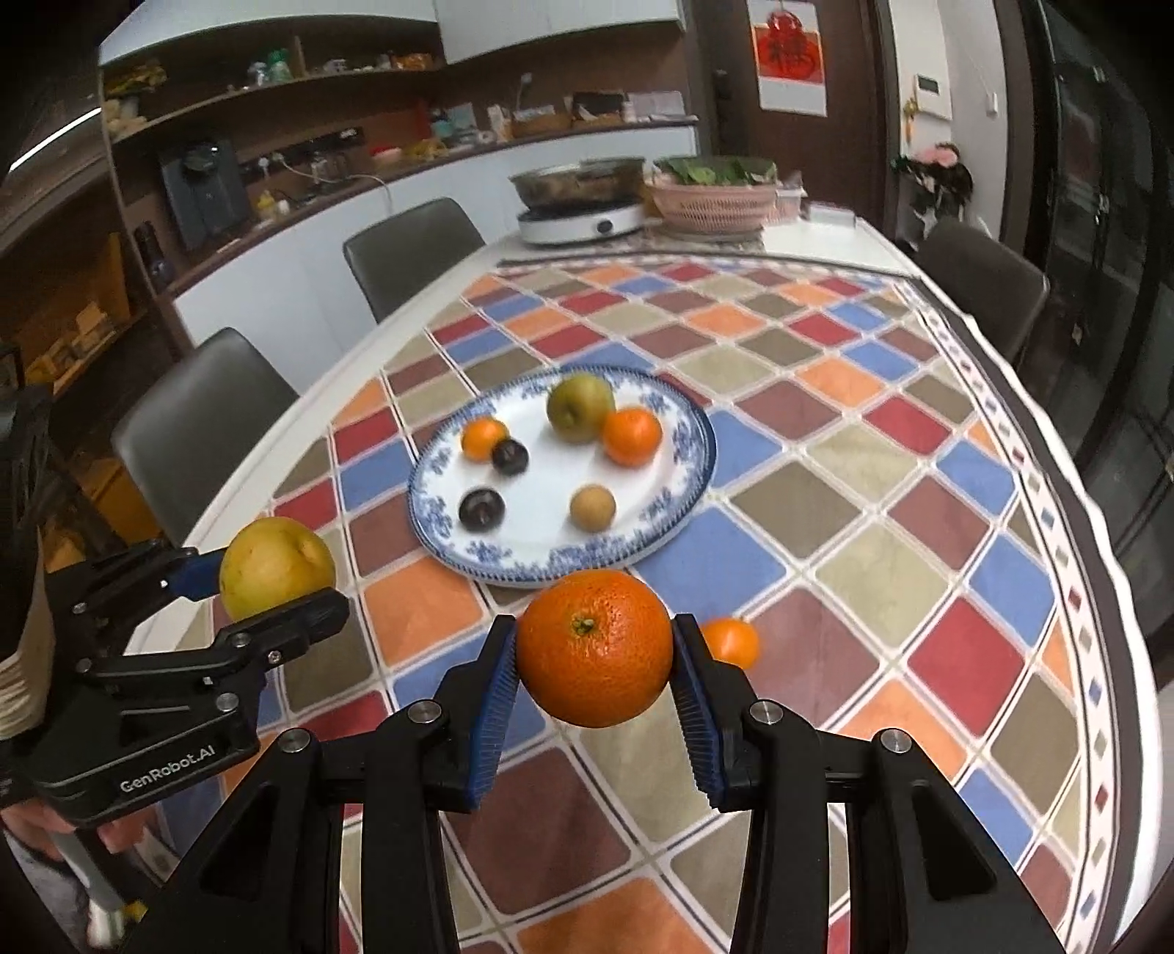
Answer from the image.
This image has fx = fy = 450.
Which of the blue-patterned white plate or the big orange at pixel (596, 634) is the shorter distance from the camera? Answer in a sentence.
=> Between the blue-patterned white plate and the big orange at pixel (596, 634), the one closer to the camera is the big orange.
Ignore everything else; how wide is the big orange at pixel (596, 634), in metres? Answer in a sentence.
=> The real-world width of the big orange at pixel (596, 634) is close to 0.038 metres.
